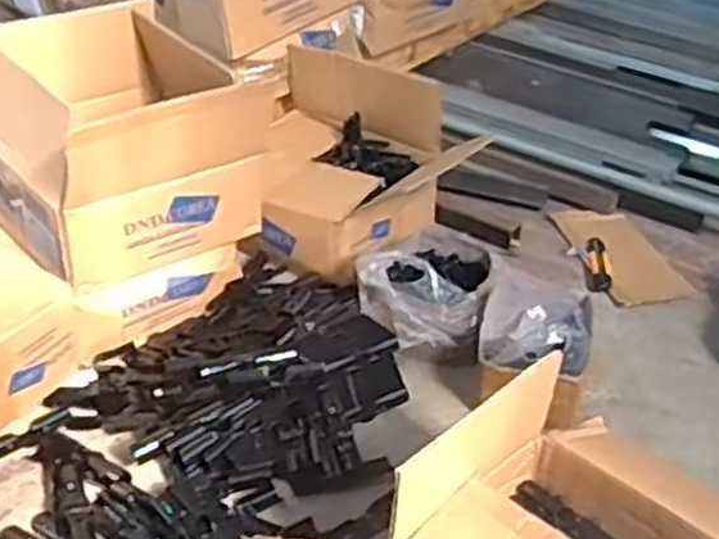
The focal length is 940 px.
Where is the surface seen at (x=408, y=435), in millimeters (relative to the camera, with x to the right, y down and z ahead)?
(70, 228, 1255)

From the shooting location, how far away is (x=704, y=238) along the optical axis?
5.527ft

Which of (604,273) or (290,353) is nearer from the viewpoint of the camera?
(290,353)

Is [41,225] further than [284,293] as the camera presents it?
No

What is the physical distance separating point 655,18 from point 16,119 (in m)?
1.78

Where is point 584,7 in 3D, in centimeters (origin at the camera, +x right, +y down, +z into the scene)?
(60.4, -68.5, 251.3)

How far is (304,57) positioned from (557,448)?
0.89m

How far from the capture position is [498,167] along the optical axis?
1.76m

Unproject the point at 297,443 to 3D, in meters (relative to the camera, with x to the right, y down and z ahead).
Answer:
(-0.077, 0.229, 1.210)

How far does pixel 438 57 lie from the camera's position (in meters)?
2.05

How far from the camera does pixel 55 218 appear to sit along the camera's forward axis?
4.114 feet

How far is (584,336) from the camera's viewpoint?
4.056 feet

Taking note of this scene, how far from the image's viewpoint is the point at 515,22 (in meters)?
2.23

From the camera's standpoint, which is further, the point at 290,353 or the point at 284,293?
the point at 284,293

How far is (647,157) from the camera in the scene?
70.35 inches

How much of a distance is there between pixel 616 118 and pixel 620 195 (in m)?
0.24

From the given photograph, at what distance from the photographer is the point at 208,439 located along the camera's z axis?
1191mm

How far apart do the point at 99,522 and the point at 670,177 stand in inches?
47.71

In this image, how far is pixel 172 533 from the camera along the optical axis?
1097mm

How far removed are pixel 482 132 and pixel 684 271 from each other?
0.47 meters

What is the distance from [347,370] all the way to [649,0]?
1.73m
